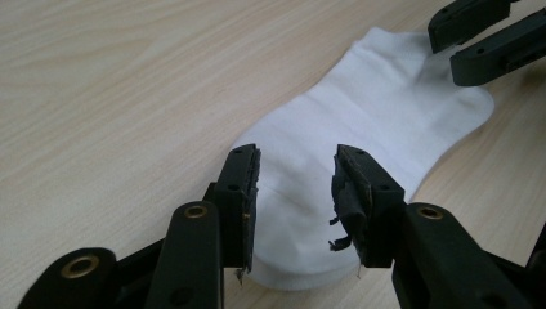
[INFO] depth reading for pixel [517, 184]: 166 mm.
[INFO] depth reading for the sock located at [361, 110]: 167 mm.
[INFO] depth reading for pixel [143, 110]: 152 mm.
[INFO] depth reading for pixel [43, 225]: 119 mm.
[INFO] depth reading for pixel [143, 37]: 176 mm.
[INFO] depth reading for pixel [500, 294]: 47 mm.
[INFO] greater camera distance (pixel [395, 214], pixel [331, 207]): Pixel [331, 207].
